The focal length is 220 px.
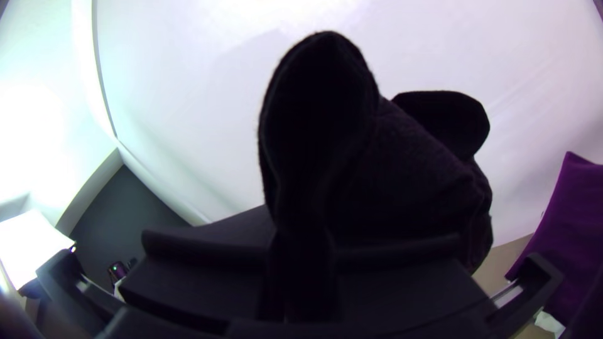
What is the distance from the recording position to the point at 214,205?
2.946 feet

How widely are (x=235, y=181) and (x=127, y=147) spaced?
0.94 m

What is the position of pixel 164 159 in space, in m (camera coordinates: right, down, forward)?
(-0.592, 0.068, 0.796)

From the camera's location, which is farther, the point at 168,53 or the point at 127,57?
the point at 127,57

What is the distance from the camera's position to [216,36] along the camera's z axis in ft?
1.03

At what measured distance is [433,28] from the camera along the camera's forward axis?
192mm

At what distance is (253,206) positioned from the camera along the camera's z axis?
0.71 metres

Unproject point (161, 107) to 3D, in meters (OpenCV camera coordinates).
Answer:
(-0.413, -0.109, 0.533)

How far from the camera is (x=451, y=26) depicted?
0.18 meters

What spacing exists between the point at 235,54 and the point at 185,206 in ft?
3.85

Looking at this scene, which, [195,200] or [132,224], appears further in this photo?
[132,224]

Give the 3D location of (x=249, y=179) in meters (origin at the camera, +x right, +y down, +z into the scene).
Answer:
(-0.147, 0.099, 0.588)

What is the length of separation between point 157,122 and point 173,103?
18.1cm

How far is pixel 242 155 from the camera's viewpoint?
0.52 metres

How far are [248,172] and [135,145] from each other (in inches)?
31.64

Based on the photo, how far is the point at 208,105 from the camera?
444 mm

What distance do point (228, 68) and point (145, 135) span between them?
65.5 cm

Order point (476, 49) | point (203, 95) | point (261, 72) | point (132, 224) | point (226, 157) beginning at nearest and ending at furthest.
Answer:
point (476, 49)
point (261, 72)
point (203, 95)
point (226, 157)
point (132, 224)

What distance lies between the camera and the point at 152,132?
0.68 metres

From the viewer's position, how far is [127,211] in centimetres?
124.1

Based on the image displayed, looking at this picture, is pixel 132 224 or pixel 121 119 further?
pixel 132 224

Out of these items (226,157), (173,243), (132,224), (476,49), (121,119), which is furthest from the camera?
(132,224)

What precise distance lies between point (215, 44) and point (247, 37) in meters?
0.07
